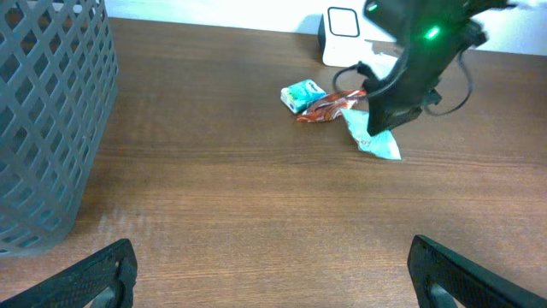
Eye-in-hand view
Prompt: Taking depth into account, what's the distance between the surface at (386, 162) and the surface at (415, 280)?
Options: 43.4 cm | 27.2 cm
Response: 43.4 cm

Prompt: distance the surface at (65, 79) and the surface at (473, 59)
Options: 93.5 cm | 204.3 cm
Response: 93.5 cm

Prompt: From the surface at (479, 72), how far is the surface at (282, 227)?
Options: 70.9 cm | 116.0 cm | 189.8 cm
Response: 70.9 cm

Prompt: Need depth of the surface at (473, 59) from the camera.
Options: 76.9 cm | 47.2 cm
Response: 76.9 cm

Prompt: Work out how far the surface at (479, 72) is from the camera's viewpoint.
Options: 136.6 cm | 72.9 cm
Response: 72.9 cm

